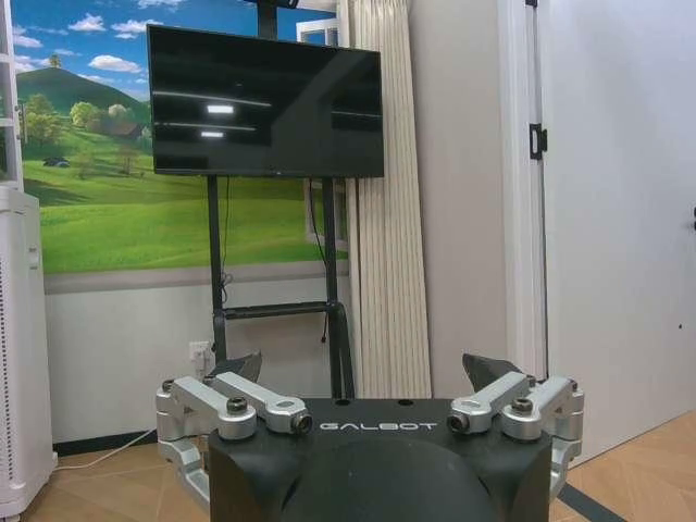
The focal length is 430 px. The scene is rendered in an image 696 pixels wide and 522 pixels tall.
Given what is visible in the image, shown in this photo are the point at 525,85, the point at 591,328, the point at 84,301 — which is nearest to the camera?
the point at 525,85

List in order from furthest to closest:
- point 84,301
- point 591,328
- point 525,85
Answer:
point 84,301 → point 591,328 → point 525,85

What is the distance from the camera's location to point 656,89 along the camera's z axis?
1811 millimetres

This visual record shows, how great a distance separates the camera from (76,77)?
5.761 ft

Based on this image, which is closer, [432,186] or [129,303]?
[129,303]

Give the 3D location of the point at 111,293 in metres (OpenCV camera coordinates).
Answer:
(-0.998, 0.124, 1.820)

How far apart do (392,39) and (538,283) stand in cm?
132.0

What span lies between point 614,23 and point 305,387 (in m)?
2.041

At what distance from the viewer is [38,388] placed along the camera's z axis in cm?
145.5

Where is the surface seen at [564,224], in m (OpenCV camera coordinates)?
(0.811, -0.146, 1.548)

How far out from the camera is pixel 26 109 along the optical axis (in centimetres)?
170.8

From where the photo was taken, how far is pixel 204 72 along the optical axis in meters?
1.650

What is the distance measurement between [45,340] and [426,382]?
64.14 inches

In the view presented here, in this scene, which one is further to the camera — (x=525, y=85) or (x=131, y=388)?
(x=131, y=388)

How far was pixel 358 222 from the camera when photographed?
1997mm

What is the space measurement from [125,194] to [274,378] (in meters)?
1.069

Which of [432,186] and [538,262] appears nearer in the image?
[538,262]

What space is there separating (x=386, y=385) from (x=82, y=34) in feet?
6.686

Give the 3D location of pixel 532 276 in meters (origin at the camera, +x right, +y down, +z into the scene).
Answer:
(0.681, 0.045, 1.527)

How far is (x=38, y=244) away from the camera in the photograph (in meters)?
1.504

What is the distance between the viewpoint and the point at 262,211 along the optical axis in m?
1.992

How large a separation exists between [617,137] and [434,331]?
1.129 metres

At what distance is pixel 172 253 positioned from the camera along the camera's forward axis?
6.189ft
